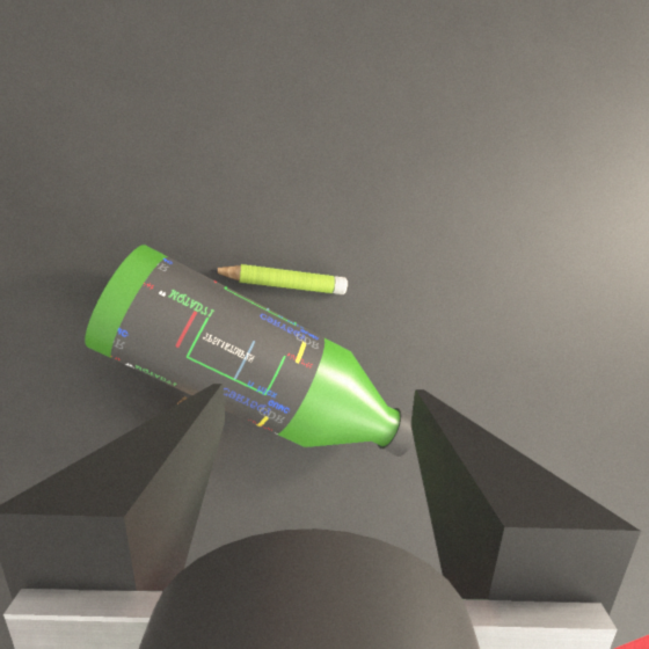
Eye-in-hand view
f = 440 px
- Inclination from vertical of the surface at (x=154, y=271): 52°
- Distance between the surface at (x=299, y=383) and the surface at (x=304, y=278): 9 cm
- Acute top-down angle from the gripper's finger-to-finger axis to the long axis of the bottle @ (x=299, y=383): 25°
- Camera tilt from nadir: 13°
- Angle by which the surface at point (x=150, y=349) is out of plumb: 58°
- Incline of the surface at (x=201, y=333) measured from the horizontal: 4°
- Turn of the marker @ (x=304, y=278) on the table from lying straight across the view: 5°
